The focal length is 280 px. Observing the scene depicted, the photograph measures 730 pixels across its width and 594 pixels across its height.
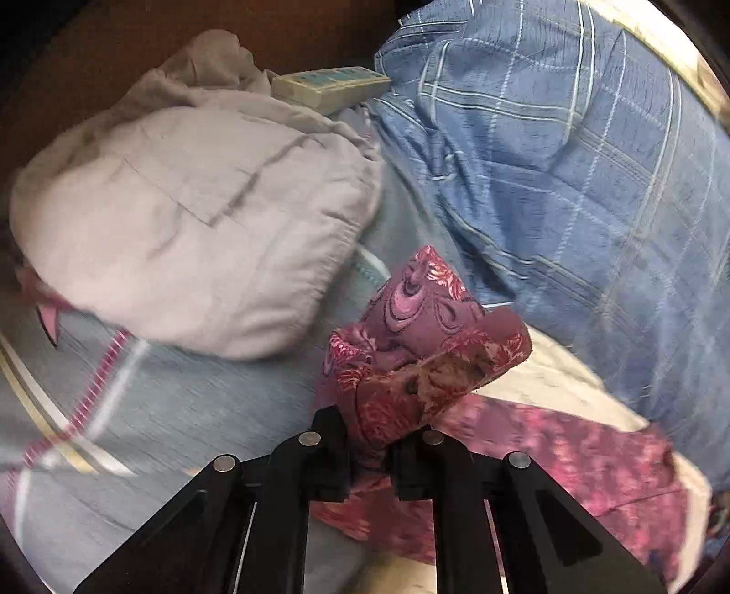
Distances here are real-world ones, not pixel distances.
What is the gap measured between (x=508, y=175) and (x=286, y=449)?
9.36 inches

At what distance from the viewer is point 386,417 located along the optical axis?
0.07 m

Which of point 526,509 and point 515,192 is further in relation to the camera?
point 515,192

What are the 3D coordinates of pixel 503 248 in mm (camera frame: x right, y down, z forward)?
(123, -53, 227)

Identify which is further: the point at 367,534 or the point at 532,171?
the point at 532,171

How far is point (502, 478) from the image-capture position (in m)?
0.06

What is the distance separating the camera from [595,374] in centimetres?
22.7

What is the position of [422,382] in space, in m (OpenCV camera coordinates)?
(0.015, 0.019, 0.072)

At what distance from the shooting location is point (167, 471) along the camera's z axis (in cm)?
10.0

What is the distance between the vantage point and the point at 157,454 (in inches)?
3.92

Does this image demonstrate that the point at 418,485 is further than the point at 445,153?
No

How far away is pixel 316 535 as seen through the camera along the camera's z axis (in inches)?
4.63

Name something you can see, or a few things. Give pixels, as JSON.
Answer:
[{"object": "remote", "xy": [329, 85]}, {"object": "grey pillow", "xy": [192, 201]}]

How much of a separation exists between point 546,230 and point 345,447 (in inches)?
9.43

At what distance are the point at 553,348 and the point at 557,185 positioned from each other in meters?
0.16

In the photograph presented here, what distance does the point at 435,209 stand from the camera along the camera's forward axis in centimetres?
21.2

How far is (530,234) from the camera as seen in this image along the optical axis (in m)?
0.21
